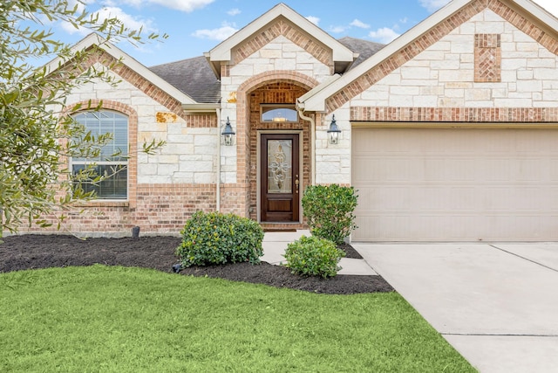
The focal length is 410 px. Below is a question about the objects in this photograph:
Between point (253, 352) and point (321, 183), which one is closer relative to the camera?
point (253, 352)

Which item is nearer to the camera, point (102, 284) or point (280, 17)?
point (102, 284)

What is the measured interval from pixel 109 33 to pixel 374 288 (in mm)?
4403

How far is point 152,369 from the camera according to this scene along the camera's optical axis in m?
3.20

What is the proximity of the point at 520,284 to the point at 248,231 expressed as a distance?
161 inches

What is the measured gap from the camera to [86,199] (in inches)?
85.0

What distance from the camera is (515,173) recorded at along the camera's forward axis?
9367mm

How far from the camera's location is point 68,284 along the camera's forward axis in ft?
18.7

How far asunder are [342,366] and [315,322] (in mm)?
976

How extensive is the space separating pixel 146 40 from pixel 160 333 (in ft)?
8.84

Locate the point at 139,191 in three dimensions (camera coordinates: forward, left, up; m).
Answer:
(9.77, 3.34, -0.12)

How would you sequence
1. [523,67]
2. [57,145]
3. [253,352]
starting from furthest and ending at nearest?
[523,67] > [253,352] > [57,145]

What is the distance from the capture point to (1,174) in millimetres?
1913

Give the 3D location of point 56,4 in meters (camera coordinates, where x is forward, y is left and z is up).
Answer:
(2.17, 1.18, 0.96)

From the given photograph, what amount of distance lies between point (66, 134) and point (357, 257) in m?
5.90

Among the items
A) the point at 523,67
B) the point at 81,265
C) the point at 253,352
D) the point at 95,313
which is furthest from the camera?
the point at 523,67

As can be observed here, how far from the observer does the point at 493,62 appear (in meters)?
8.91

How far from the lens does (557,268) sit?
6793mm

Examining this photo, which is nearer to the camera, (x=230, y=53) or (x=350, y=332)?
(x=350, y=332)

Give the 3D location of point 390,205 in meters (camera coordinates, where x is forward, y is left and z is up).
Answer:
(9.37, -2.54, -0.44)

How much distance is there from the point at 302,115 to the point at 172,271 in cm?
448

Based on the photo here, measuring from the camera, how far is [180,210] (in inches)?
387

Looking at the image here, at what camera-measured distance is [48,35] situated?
220 centimetres
